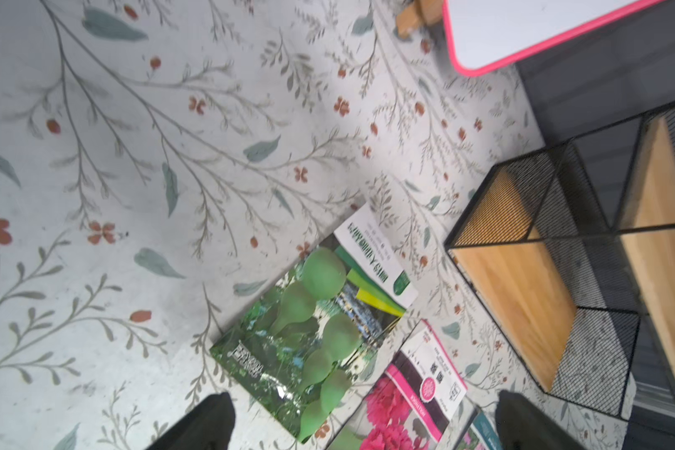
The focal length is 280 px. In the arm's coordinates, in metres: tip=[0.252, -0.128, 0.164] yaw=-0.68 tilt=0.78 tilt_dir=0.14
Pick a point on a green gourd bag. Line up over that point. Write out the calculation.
Green gourd bag: at (308, 327)
Spot straight below the gripper: (253, 330)
Gap right in the image ≈ 0.045 m
Gap up in the image ≈ -0.002 m
Image right, in the arm's axes = (cos(yaw), sin(yaw)) = (cos(-0.68), sin(-0.68)) = (0.778, -0.629)
Image up, in the arm's axes = (-sin(yaw), cos(yaw)) = (0.629, 0.778)
Move = gap right × image right + gap up × image up = 0.045 × (0.778, -0.629) + (-0.002) × (0.629, 0.778) = (0.034, -0.030) m
Goal = tip + move = (0.252, -0.128) + (0.034, -0.030) = (0.286, -0.158) m
Distance to move = √(0.034² + (-0.030)²) = 0.045 m
Lined up before moving (within 0.02 m)? 0.045 ≥ 0.02, so no
